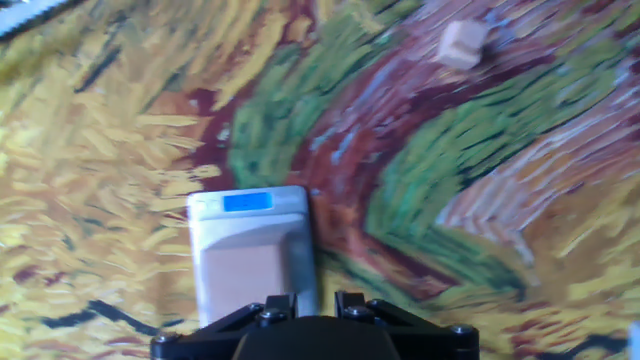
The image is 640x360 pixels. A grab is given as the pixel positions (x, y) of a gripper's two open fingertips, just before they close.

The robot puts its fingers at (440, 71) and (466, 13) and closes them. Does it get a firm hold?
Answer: Yes

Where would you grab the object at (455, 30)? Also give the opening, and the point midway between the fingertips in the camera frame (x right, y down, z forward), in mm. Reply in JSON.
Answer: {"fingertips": [[455, 6], [465, 84]], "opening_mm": 66, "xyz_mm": [116, -109, 382]}

